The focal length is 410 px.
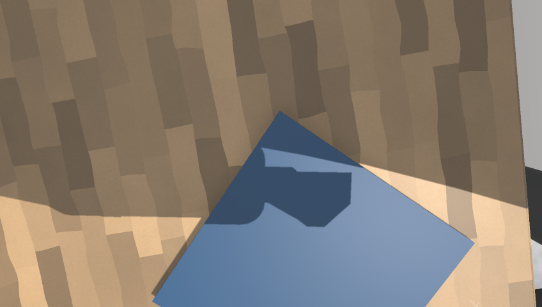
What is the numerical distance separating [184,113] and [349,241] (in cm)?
8.8

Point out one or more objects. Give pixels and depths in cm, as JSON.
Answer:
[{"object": "tile", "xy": [312, 235], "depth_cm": 17.1}]

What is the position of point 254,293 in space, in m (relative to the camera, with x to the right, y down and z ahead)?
(-0.007, 0.060, 0.175)

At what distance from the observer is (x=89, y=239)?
17.8 cm

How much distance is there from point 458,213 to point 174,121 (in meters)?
0.127

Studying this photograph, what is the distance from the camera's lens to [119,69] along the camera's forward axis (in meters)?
0.167

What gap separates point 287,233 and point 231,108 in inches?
2.26

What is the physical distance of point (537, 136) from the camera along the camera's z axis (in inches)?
28.16

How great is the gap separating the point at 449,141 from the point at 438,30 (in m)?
0.046

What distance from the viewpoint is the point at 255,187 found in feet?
0.552

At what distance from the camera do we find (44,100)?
0.170 meters

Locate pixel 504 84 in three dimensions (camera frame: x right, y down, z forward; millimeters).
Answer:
(95, -28, 166)

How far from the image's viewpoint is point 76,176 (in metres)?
0.174

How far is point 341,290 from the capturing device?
174 mm

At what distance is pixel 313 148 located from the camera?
0.166m
